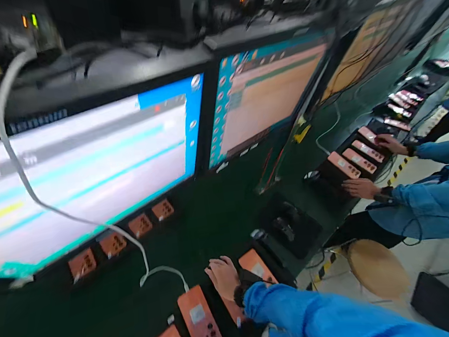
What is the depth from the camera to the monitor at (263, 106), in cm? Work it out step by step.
Edges: (332, 30), (208, 168)
Actual span across the view ≈ 43.1 cm
Apparent span = √((332 - 208)² + (168 - 30)²) = 186 px
Focal length ≈ 190 px
Depth = focal length · actual span / apparent span = 190 · 43.1 / 186 = 44.0 cm
